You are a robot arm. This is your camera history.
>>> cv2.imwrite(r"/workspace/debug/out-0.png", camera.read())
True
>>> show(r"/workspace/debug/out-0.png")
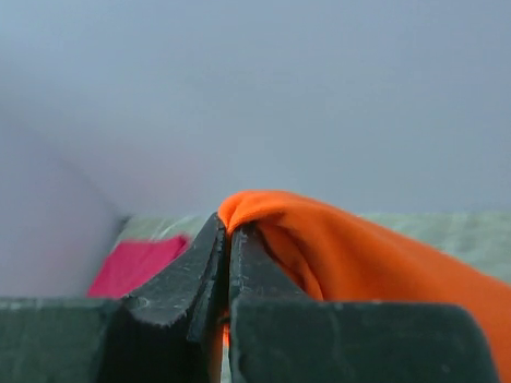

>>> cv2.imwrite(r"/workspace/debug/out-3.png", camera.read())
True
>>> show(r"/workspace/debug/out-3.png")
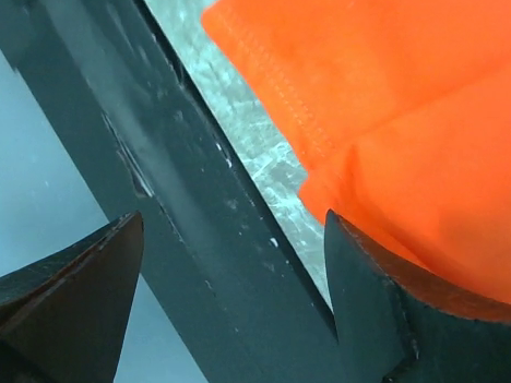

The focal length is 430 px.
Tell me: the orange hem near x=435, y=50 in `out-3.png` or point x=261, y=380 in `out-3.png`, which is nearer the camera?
orange hem near x=435, y=50 in `out-3.png`
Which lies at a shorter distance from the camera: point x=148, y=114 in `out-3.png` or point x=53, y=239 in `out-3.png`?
point x=148, y=114 in `out-3.png`
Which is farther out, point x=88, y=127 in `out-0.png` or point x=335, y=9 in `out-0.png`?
point x=88, y=127 in `out-0.png`
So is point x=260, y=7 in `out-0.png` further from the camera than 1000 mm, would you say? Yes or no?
no
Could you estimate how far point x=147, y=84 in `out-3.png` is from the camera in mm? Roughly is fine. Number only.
255
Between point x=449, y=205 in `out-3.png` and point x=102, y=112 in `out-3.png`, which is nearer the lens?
point x=449, y=205 in `out-3.png`
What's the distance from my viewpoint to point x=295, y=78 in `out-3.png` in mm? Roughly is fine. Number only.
196
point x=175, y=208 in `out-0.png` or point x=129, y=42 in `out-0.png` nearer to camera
point x=129, y=42 in `out-0.png`
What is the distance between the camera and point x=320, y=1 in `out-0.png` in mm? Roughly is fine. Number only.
500
